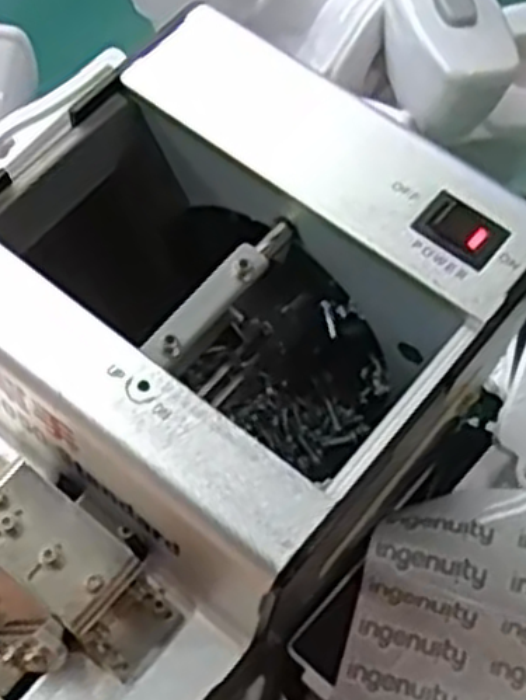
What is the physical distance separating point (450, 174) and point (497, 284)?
0.112ft

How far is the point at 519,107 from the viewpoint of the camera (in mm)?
401

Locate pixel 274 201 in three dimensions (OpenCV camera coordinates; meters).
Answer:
(0.003, -0.041, 0.281)

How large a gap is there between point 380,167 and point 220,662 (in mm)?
140

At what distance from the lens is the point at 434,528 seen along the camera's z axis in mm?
335

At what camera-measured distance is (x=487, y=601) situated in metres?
0.326

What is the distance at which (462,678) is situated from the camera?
327 millimetres

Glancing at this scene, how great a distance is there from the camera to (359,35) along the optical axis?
0.407 meters

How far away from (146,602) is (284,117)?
0.140 m

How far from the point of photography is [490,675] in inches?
12.88

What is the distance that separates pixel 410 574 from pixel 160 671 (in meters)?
0.097

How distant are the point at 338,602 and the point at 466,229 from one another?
0.460 feet

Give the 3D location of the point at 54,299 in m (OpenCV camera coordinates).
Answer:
(-0.053, -0.013, 0.248)

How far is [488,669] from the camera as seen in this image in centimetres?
32.8

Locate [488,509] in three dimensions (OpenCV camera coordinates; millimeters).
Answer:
(75, 54, 342)

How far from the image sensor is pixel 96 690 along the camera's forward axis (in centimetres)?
26.6

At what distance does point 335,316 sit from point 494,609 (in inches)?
4.41

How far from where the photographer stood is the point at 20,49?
1.300ft
